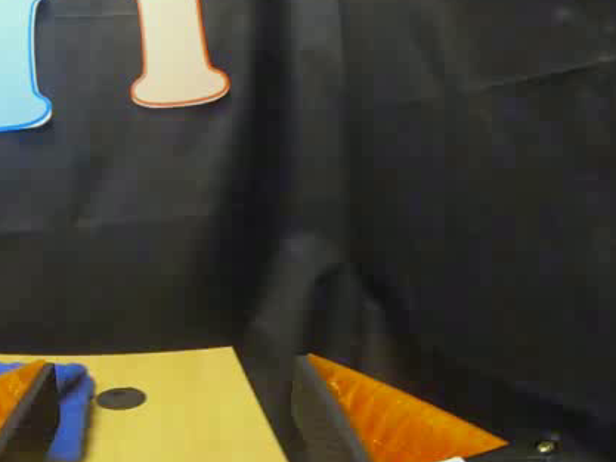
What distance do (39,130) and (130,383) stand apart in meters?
0.45

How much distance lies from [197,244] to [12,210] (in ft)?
0.97

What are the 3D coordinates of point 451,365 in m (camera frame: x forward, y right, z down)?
(0.686, 0.225, 0.231)

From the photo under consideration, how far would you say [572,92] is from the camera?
1.628 ft

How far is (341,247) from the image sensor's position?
2.721 feet

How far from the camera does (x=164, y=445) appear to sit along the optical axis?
1.270 feet

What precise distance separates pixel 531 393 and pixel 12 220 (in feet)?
2.64

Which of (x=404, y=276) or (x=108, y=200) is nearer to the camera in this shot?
(x=108, y=200)

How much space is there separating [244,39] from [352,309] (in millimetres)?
552

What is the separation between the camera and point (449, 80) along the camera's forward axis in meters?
0.63

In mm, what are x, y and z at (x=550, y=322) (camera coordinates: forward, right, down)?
(556, 318, 139)

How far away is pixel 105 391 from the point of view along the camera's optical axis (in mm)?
484

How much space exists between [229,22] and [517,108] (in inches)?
19.10

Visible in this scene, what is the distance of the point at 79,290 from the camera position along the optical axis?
68.2cm

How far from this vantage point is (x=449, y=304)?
687 millimetres

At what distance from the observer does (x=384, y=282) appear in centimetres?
78.2

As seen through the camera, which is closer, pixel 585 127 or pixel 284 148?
pixel 585 127

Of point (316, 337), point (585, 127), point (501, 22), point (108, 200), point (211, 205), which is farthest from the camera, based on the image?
point (316, 337)

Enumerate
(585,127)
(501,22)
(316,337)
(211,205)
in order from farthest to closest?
(316,337) → (211,205) → (501,22) → (585,127)

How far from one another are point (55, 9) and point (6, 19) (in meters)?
0.09

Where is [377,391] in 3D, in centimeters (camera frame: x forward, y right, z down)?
(13.1, 2.2, 5.2)

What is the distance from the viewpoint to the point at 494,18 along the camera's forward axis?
0.55 meters

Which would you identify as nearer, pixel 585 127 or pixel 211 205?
pixel 585 127
